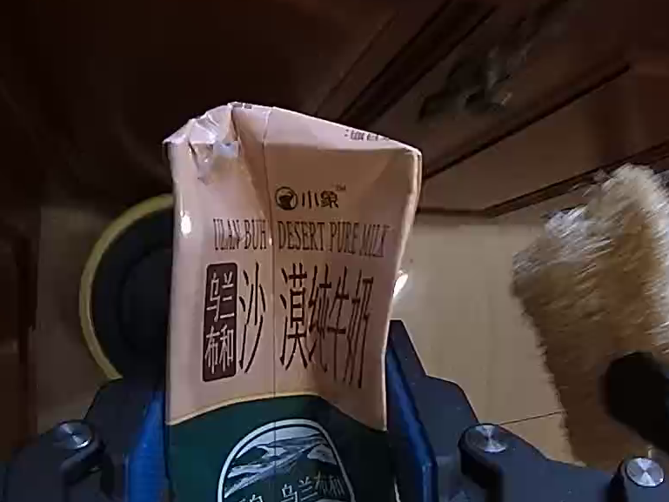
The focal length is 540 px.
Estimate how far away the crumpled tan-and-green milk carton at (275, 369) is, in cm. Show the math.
True span: about 4.1 cm
Opposite edges: (166, 369), (385, 369)
Span in pixels = 385 - 166 = 219 px
Distance = focal length * true span / span in pixels = 540 * 4.1 / 219 = 10.1 cm
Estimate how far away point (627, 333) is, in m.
0.107
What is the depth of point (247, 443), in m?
0.095
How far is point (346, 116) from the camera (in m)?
0.359
